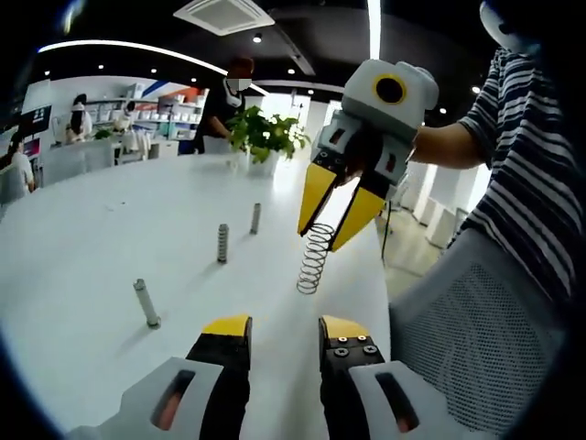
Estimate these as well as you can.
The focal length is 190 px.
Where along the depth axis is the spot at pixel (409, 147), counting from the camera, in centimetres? About 14.7 cm.
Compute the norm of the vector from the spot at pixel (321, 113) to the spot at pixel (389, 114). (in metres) About 5.474 m.
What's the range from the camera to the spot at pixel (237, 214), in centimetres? About 42.6 cm.
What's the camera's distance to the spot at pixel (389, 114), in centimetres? About 13.3 cm.
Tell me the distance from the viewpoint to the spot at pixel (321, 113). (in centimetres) About 461.6 cm.
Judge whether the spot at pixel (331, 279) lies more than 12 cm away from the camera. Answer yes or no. Yes.
